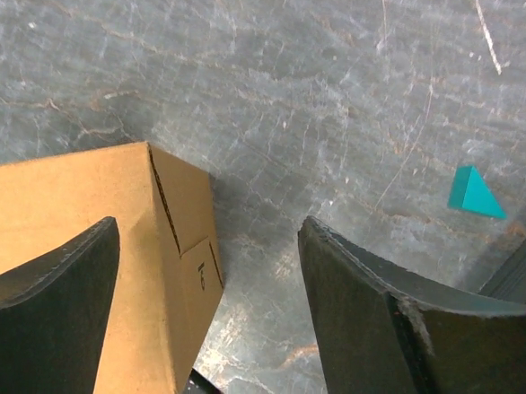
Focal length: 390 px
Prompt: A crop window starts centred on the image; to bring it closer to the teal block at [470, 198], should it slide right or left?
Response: right

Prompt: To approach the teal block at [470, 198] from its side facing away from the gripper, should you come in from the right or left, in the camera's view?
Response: right

